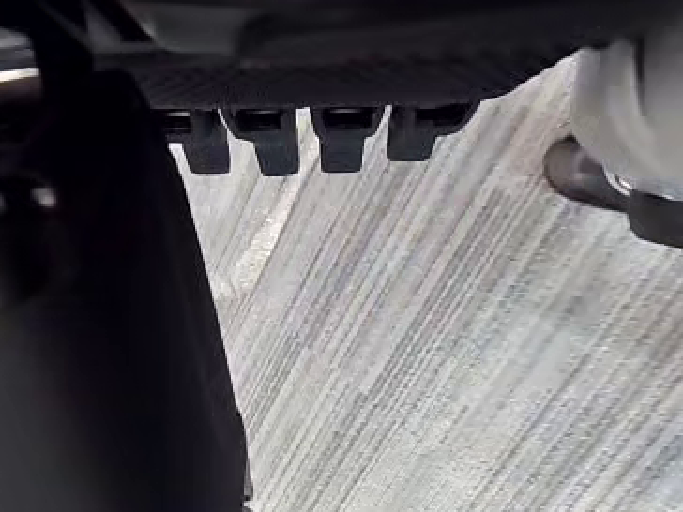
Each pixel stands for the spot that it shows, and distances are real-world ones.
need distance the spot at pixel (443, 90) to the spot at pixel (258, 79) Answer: 2.5 cm
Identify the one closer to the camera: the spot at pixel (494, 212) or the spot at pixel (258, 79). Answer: The spot at pixel (258, 79)
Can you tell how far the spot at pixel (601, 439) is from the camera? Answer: 53.4 cm
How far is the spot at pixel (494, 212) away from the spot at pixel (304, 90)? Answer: 49.9 cm
